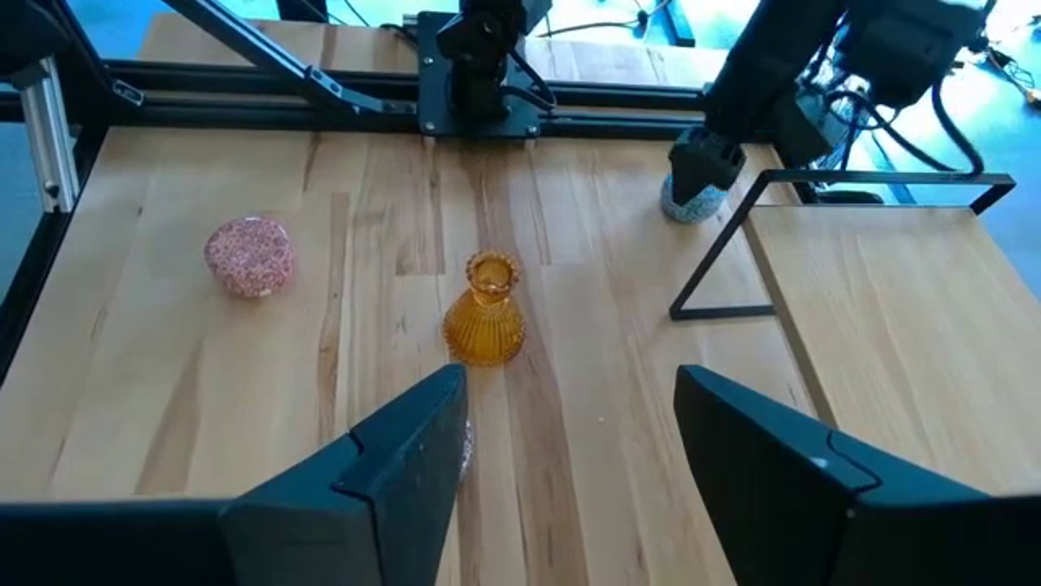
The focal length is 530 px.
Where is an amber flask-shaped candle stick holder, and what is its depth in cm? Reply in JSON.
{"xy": [482, 319], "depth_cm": 41.5}
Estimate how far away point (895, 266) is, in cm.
35.9
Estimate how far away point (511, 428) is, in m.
0.410
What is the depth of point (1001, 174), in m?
0.379
